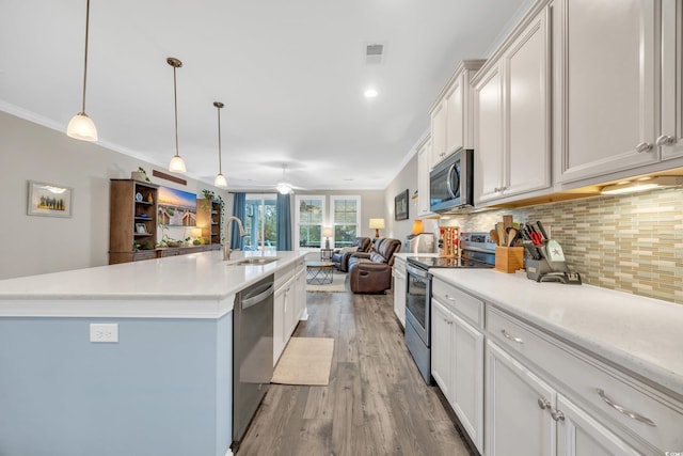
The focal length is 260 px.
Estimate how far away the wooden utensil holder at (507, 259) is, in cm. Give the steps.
Endpoints: (494, 259), (523, 259)
True size ~ 19.3 cm
Size in pixels = 523 - 494 = 29 px
Depth = focal length * true size / size in pixels = 260 * 19.3 / 29 = 173.0 cm
